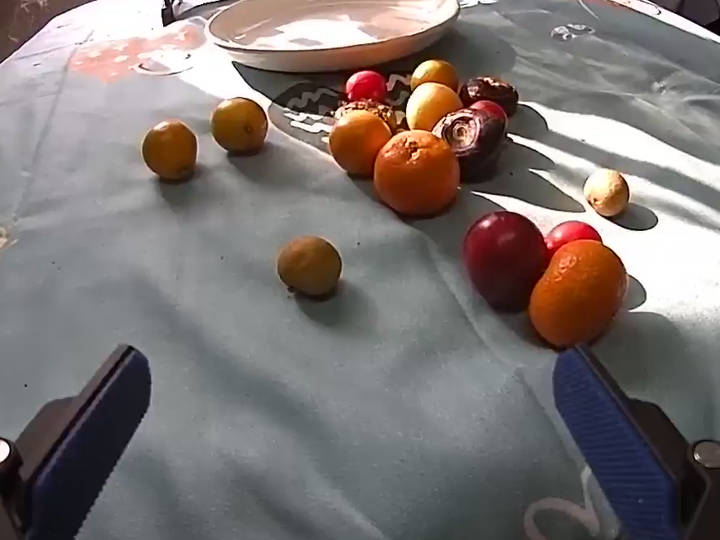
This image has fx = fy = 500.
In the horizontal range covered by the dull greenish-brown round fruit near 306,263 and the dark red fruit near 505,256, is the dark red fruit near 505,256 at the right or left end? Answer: right
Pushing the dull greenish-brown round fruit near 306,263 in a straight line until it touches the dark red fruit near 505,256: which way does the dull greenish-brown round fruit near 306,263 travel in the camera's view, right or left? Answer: right
